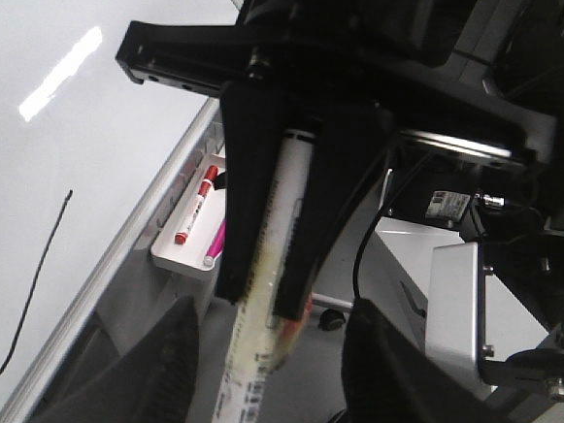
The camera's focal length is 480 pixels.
Input: Kindly provide the distance between the spot at column 439, row 126 and the spot at column 422, row 44. Give it in m. A rough figure will do. Digits only.
Output: 0.03
Input: Nearer to camera: the spot at column 561, row 251, or the spot at column 422, row 44?
Output: spot at column 422, row 44
Input: What depth does the camera see the spot at column 188, row 327 at, in m? A rough figure will do. Digits only.
Output: 0.10
Input: Estimate how far from the lens the spot at column 285, row 285 is. Give it in m. A rough figure will do. Digits only.
Output: 0.15
Input: Tell me whether the spot at column 352, row 335 is closer to the camera than the spot at column 248, row 394. Reply YES or NO.
Output: YES
Input: How far apart are the spot at column 188, row 327 and the spot at column 248, row 394 in real space, point to point, in m? A rough figure will do. Digits only.
Output: 0.07
Input: Depth estimate for the spot at column 439, row 126, please. Give it in m. A rough figure will do. Digits only.
Output: 0.16
